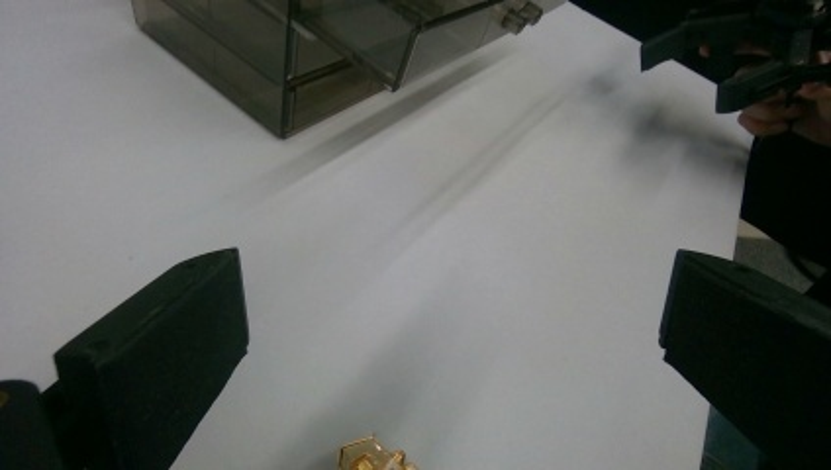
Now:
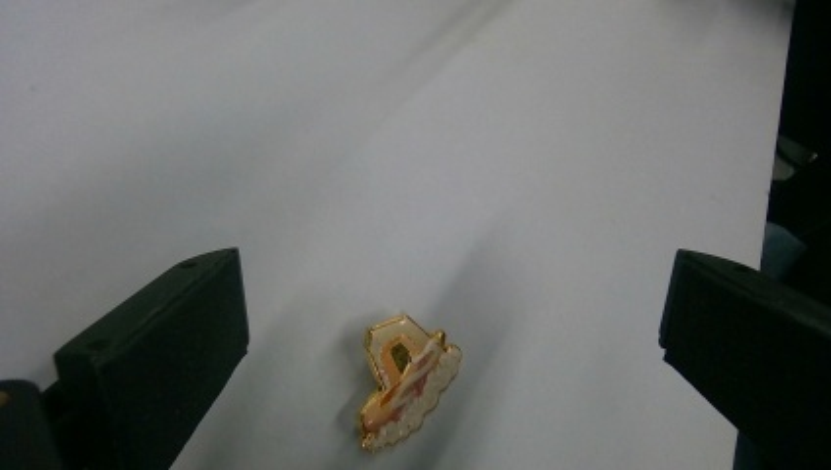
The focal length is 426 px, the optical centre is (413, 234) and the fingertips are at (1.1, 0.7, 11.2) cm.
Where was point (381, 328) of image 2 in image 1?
[352, 445]
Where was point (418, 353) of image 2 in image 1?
[380, 468]
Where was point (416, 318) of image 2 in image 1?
[382, 440]
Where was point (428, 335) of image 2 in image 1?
[390, 455]
